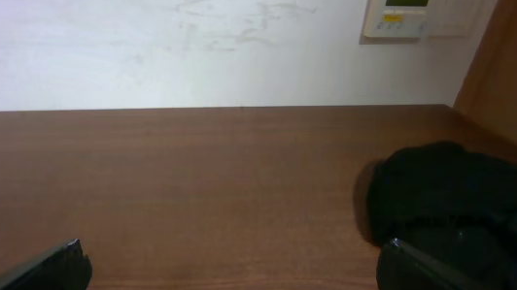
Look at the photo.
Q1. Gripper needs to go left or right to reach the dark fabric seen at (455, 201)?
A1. right

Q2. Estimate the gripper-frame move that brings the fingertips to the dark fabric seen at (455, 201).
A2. 22.7 cm right; 11.7 cm down; 19.3 cm forward

